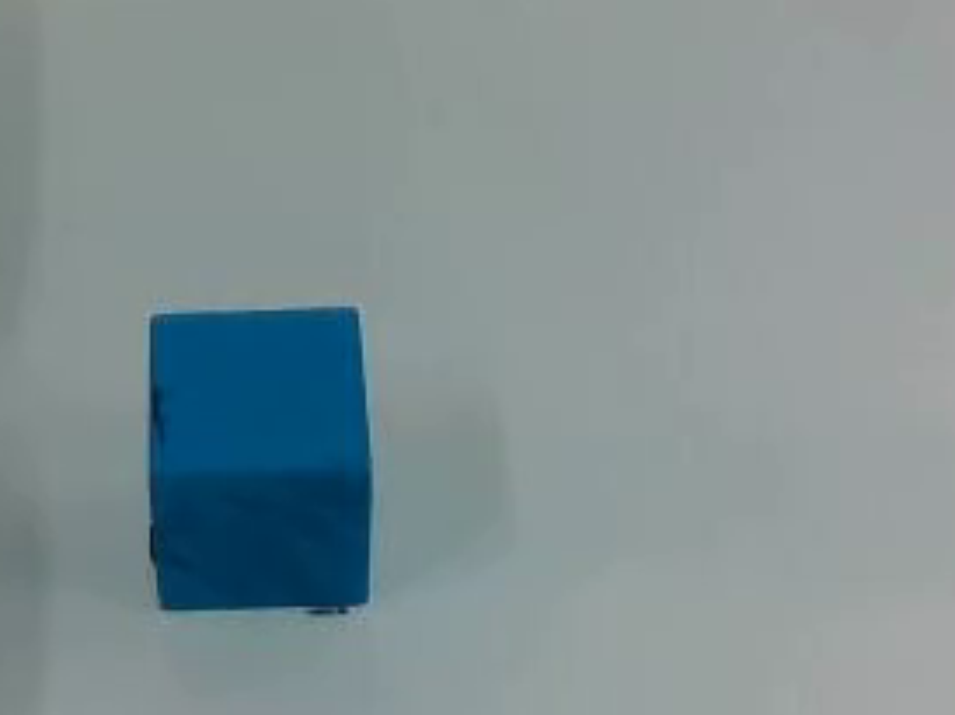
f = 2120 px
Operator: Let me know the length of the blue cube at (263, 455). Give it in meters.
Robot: 0.067 metres.
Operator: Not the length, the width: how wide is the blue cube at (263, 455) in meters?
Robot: 0.048 metres.
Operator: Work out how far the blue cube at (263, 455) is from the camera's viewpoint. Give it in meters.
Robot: 0.453 metres.
